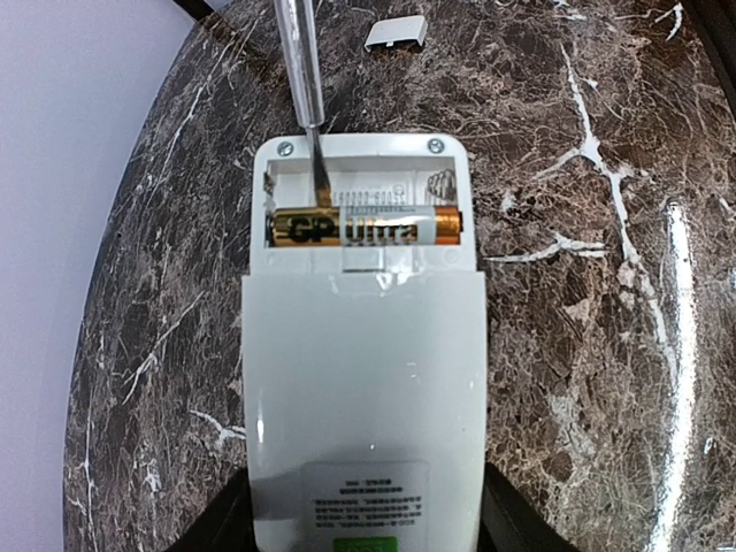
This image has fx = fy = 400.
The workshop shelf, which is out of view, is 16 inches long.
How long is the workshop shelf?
The workshop shelf is 16 inches long.
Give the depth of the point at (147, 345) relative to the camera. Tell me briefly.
The camera depth at the point at (147, 345) is 360 millimetres.
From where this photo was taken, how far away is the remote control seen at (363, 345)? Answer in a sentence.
Looking through the camera, the remote control seen at (363, 345) is about 82 millimetres away.
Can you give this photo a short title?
Prying at an open battery compartment
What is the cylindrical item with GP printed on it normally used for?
Powering small electronic devices
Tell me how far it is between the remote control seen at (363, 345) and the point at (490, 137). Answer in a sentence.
The distance from the remote control seen at (363, 345) to the point at (490, 137) is 216 millimetres.
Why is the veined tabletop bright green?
It's not green; it's brown with white veins.
